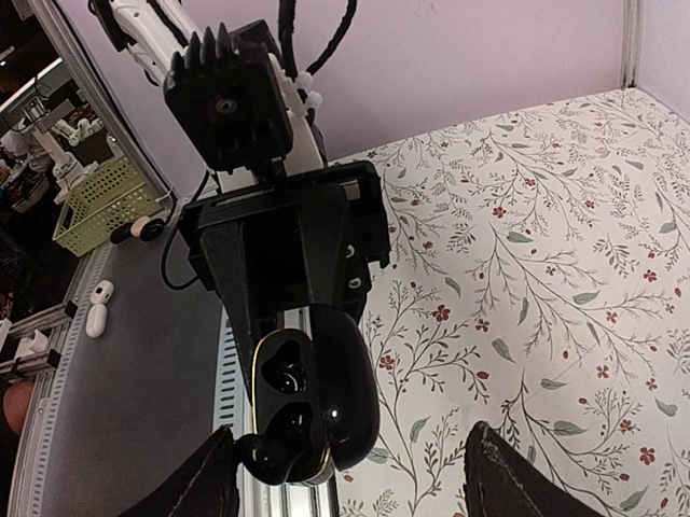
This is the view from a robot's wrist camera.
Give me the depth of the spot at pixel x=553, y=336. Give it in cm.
31.5 cm.

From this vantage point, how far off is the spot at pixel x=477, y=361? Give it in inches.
12.9 in.

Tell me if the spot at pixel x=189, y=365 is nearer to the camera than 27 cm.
No.

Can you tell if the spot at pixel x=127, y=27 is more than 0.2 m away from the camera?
Yes.

